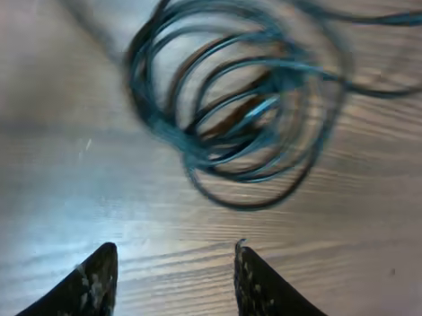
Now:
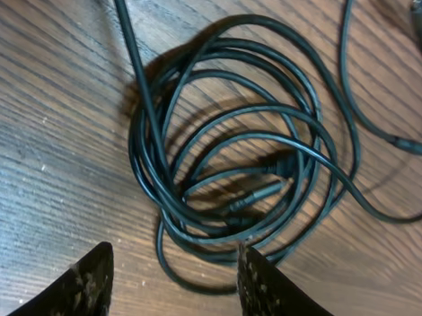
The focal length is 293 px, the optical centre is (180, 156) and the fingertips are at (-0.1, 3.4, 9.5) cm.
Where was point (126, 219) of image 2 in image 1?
[160, 164]
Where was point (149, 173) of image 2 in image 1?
[159, 125]
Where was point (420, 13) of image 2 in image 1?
out of view
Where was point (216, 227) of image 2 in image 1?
[225, 148]
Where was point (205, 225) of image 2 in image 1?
[214, 148]
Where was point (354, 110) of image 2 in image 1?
[324, 10]
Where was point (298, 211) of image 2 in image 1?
[305, 117]
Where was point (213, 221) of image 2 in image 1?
[219, 144]
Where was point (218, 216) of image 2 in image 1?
[223, 140]
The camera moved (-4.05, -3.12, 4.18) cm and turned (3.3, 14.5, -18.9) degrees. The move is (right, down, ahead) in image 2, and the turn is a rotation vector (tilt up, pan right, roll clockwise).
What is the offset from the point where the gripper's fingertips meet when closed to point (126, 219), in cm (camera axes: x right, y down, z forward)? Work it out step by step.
Match in image 1: (160, 164)
Lens distortion: small
Without the rotation = (160, 164) rotated by (-3.3, -14.5, 18.9) degrees = (79, 162)
Disparity in y = 162 - 219 = -57 px
Pixels from centre = 162 - 156 = 6 px
Depth = (focal length * move down - pixels from centre * move ahead) / disparity = (293 * (-3.12) - 6 * 4.18) / (-57) = (-914.16 - 25.08) / (-57) = -939.24 / (-57) = 16.5 cm
Right of the camera = (x - centre x) * depth / focal length = (126 - 180) * 16.5 / 293 = -3.0 cm
Down from the camera = (y - centre y) * depth / focal length = (219 - 156) * 16.5 / 293 = 3.5 cm
From the fingertips = (right, down, depth) - fingertips = (-3.0, 3.5, 16.5) - (-0.1, 3.4, 9.5) = (-2.9, 0.1, 7.0) cm
Is that point where the fingertips would close? no
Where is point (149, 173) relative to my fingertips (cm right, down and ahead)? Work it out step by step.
Match in image 1: (159, 125)
Lens distortion: small
Without the rotation = (159, 125) rotated by (-3.3, -14.5, 18.9) degrees = (92, 123)
Disparity in x = 92 - 149 = -57 px
Pixels from centre = 92 - 180 = -88 px
Depth = (focal length * move right - pixels from centre * move ahead) / disparity = (293 * (-4.05) - (-88) * 4.18) / (-57) = (-1186.65 - (-367.84)) / (-57) = -818.81 / (-57) = 14.4 cm
Right of the camera = (x - centre x) * depth / focal length = (149 - 180) * 14.4 / 293 = -1.5 cm
Down from the camera = (y - centre y) * depth / focal length = (173 - 156) * 14.4 / 293 = 0.8 cm
From the fingertips = (right, down, depth) - fingertips = (-1.5, 0.8, 14.4) - (-0.1, 3.4, 9.5) = (-1.4, -2.6, 4.9) cm
Is that point where the fingertips would close? no
